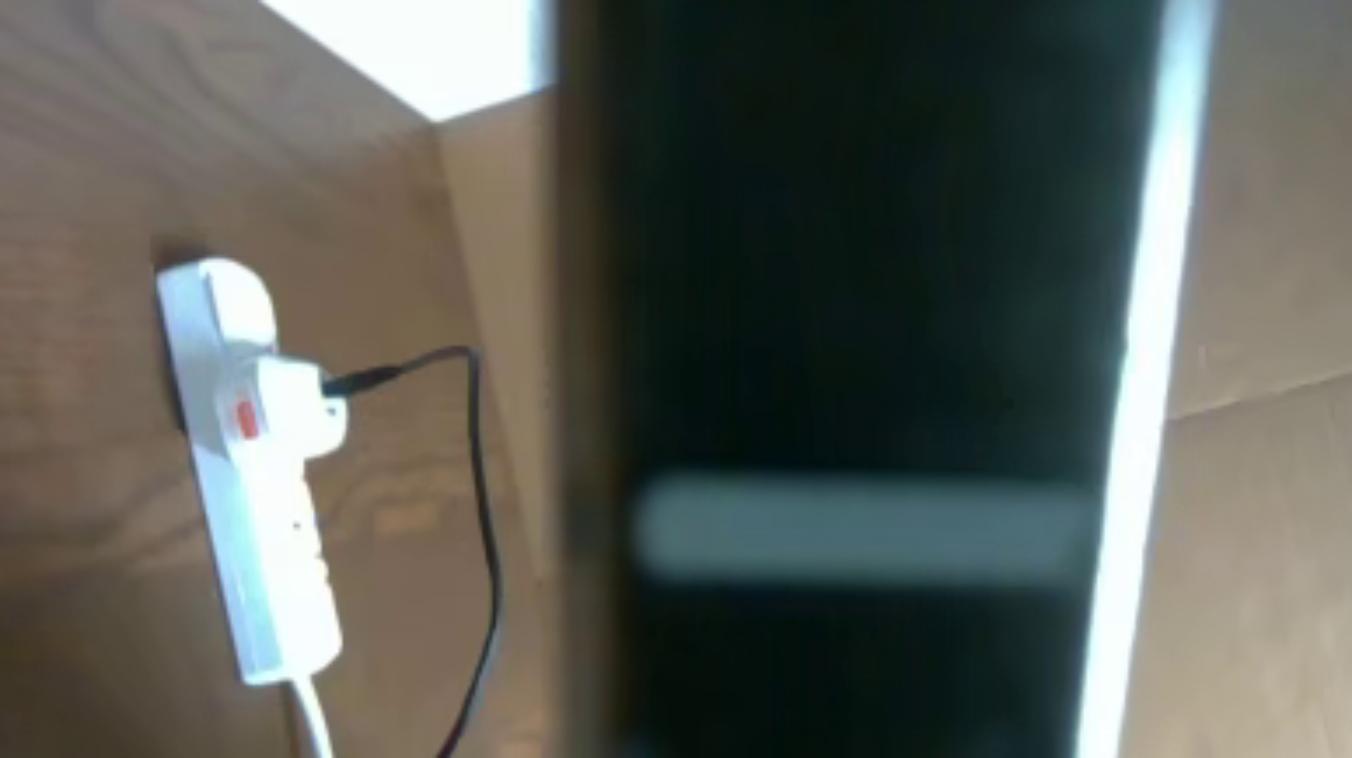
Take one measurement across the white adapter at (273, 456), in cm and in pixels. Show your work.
Physical size ≈ 20.5 cm
Opposite edges: (229, 261), (321, 667)
Size in pixels = sqrt((321 - 229)^2 + (667 - 261)^2) = 416 px
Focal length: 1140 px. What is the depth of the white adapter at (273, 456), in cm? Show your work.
Distance = focal length * physical size / size in pixels = 1140 * 20.5 / 416 = 56.2 cm
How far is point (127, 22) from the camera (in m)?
0.577
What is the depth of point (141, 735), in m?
0.460
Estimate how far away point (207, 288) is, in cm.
54.1
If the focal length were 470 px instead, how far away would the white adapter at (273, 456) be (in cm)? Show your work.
Distance = focal length * physical size / size in pixels = 470 * 20.5 / 416 = 23.2 cm
